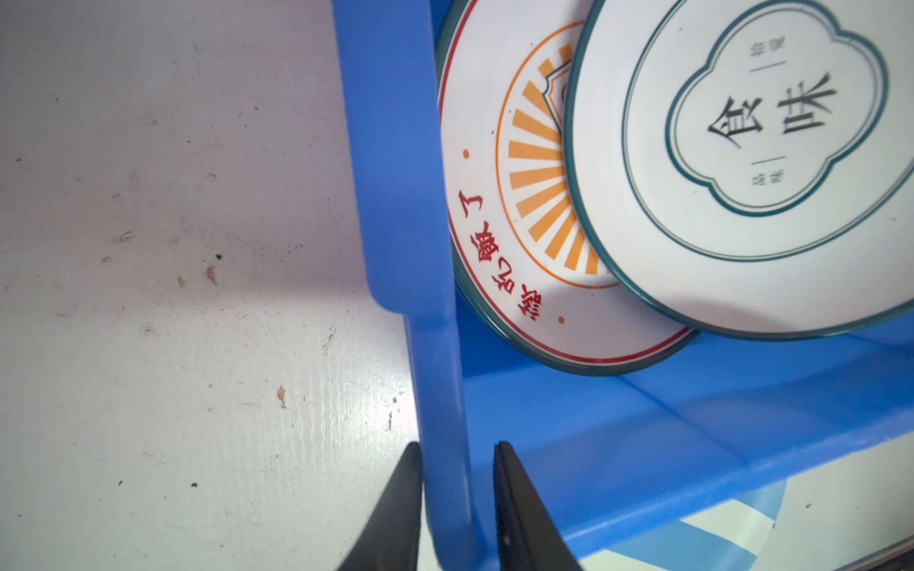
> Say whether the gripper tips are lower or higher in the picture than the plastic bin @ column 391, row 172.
lower
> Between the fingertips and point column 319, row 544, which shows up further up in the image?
the fingertips
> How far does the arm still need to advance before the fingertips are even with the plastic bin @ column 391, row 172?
0.4 in
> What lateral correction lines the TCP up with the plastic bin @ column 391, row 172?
0.5 in to the left
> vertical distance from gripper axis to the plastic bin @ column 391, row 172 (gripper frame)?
3.0 in up
